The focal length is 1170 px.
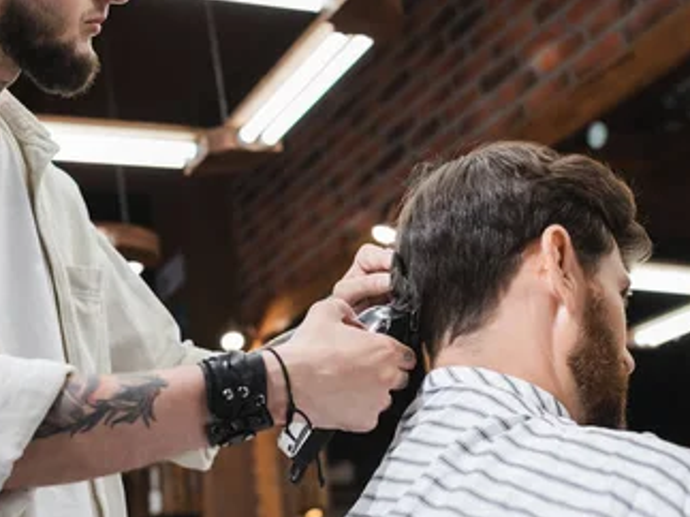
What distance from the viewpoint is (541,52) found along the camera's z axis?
432 centimetres

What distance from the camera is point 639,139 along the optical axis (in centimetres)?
474

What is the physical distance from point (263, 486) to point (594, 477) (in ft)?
16.4

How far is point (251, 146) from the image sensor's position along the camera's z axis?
393 cm

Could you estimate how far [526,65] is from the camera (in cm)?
438

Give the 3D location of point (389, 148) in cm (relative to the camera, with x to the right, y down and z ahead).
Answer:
(20, -48, 514)

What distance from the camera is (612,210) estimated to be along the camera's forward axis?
57.6 inches

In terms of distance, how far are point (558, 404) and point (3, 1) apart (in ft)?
2.48

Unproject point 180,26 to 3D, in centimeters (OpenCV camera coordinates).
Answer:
(-79, -112, 555)

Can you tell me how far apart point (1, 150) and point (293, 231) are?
4428 mm

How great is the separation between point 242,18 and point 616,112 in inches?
80.6

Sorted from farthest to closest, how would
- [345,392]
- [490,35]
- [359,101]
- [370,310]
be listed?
[359,101], [490,35], [370,310], [345,392]

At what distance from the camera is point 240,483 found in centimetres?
600

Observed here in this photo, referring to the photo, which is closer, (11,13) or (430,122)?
(11,13)

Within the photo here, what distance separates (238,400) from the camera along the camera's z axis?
106 cm

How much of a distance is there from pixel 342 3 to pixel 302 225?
2.66m

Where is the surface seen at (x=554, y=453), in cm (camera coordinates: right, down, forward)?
(19, 18, 111)

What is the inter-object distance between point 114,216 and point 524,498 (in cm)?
632

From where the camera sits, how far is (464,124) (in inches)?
185

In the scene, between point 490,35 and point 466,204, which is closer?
point 466,204

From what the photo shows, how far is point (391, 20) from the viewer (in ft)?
10.8

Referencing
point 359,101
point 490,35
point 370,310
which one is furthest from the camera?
point 359,101

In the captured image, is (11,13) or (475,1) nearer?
(11,13)
